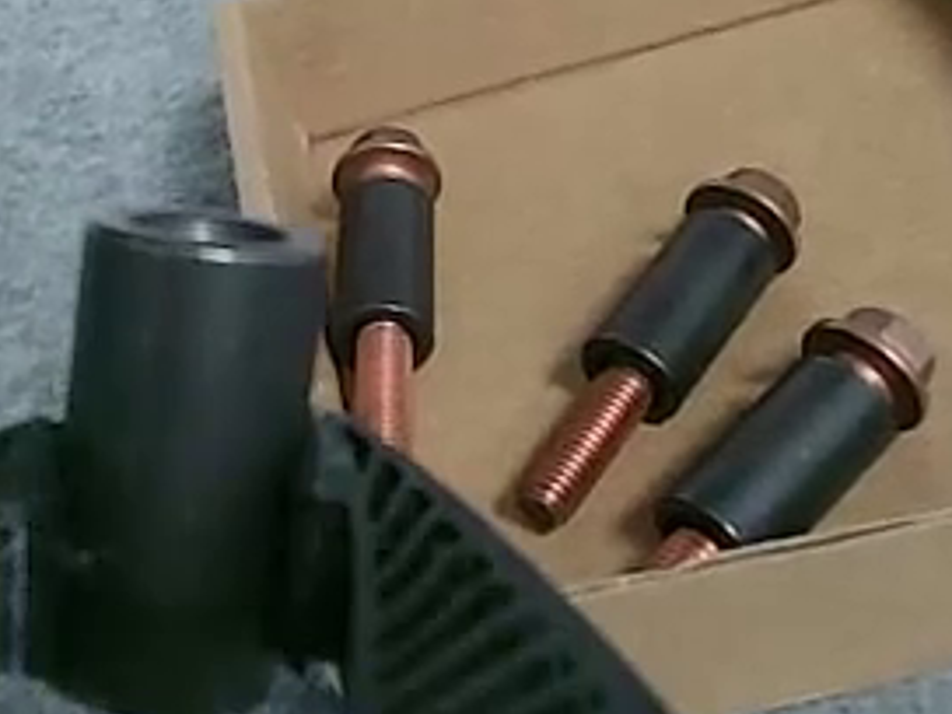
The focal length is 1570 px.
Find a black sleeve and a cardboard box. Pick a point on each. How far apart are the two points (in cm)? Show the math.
Black sleeve: pixel (187, 369), depth: about 12.2 cm
Cardboard box: pixel (600, 1), depth: about 31.6 cm
Difference in the image plane: about 8.9 cm
Depth difference = 31.6 - 12.2 = 19.4 cm
Straight-line distance = sqrt(difference in the image plane^2 + depth difference^2) = sqrt(8.9^2 + 19.4^2) = 21.3 cm
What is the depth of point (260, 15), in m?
0.308
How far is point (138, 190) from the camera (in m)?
0.334
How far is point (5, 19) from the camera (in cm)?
40.4
